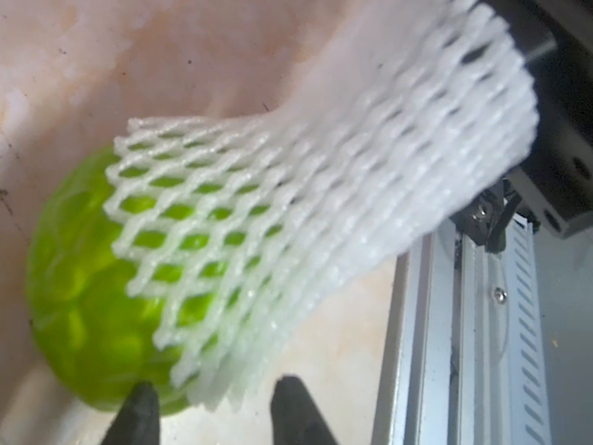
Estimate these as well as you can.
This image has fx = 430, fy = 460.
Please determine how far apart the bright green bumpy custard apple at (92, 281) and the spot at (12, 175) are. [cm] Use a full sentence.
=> From the bright green bumpy custard apple at (92, 281) to the spot at (12, 175) it is 6.6 cm.
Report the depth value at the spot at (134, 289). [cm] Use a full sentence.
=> The distance between the lens and the spot at (134, 289) is 10.0 cm.
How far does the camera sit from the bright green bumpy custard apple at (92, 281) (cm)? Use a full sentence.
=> The bright green bumpy custard apple at (92, 281) has a depth from the camera of 10.1 cm.
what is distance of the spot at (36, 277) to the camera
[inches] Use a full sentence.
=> From the lens, the spot at (36, 277) is about 4.2 in away.
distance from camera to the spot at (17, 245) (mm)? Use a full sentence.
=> The distance from the camera to the spot at (17, 245) is 132 mm.
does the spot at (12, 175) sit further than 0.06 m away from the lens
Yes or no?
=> yes
